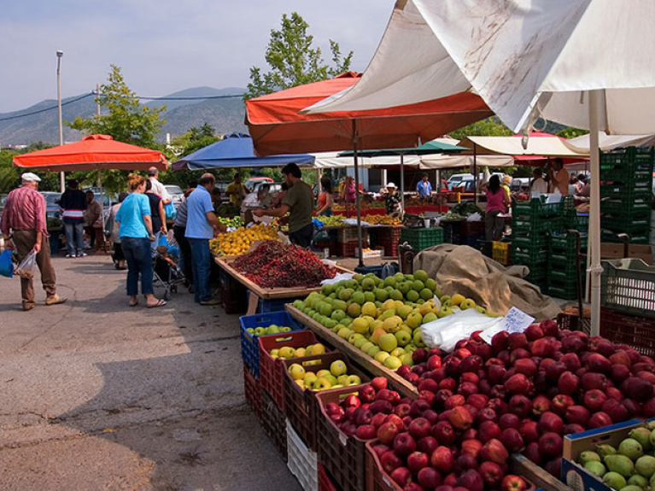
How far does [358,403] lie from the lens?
339 cm

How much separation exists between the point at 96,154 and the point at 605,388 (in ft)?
44.5

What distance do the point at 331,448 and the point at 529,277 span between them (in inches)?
250

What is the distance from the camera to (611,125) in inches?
201

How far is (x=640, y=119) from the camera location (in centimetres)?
494

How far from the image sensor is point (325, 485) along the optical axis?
3231mm

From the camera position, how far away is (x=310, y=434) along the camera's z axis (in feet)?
11.5

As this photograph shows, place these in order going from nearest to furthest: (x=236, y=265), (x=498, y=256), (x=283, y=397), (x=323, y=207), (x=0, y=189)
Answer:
(x=283, y=397), (x=236, y=265), (x=498, y=256), (x=323, y=207), (x=0, y=189)

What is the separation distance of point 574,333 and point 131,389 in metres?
4.25

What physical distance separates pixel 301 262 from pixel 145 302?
3.87 m

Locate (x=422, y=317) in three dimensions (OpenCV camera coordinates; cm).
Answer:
(73, 55, 442)

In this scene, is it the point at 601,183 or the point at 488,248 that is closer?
the point at 601,183

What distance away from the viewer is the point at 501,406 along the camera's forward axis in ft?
9.14

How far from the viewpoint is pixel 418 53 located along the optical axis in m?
4.57

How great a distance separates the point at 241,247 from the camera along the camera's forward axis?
992 centimetres

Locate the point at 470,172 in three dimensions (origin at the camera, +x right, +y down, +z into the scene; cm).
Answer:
(1024, -527, 4129)

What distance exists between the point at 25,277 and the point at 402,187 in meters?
11.3

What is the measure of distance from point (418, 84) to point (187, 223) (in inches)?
195

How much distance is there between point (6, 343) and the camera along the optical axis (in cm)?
741

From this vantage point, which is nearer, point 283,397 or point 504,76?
point 504,76

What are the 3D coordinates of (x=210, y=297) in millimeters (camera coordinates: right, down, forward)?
(-1972, 878, 9700)

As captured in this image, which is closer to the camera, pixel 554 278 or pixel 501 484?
pixel 501 484

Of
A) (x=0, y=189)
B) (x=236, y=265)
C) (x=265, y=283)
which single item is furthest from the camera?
(x=0, y=189)
